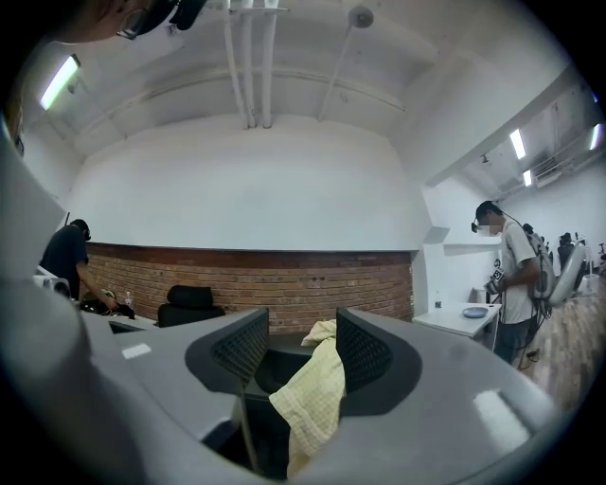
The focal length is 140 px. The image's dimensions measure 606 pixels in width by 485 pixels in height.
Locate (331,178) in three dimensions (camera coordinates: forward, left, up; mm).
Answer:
(1300, -272, 608)

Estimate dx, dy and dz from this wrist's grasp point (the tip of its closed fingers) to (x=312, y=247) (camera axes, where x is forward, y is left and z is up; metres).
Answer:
(1.030, -0.081, 0.004)

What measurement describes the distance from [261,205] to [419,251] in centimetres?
165.2

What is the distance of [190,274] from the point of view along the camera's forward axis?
3.406ft

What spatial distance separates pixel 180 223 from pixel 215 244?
408mm

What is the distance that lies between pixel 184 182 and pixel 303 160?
3.863 feet

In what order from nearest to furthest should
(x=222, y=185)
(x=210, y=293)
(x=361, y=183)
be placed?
(x=210, y=293) < (x=222, y=185) < (x=361, y=183)

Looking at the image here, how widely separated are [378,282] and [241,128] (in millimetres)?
2201

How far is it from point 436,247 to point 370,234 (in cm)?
90.5

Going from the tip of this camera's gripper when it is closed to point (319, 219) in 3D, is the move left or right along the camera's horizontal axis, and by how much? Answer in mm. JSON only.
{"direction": "right", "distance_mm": 141}

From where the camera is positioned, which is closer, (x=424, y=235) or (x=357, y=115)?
(x=424, y=235)

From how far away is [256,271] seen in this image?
3.735 ft

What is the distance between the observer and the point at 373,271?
4.285ft

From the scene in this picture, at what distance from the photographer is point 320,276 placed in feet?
3.993

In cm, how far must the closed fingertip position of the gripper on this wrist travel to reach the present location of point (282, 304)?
112.9

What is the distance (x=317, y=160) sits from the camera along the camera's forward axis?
1.321m

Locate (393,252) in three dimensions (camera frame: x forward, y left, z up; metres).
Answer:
(1.386, -0.962, -0.117)

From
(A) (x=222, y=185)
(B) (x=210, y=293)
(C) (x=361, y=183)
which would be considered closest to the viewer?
(B) (x=210, y=293)

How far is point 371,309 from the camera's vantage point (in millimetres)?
1231

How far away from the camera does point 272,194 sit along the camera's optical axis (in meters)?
1.170

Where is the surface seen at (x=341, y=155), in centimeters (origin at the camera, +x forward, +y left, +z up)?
(139.0, -40.8, 93.1)

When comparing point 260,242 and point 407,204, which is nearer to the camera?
point 260,242

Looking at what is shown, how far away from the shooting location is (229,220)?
1.070 meters

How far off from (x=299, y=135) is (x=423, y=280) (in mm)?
2054

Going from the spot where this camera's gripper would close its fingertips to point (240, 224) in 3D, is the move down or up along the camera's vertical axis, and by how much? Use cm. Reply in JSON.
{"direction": "up", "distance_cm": 18.5}

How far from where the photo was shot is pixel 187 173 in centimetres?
108.7

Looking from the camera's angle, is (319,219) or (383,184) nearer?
(319,219)
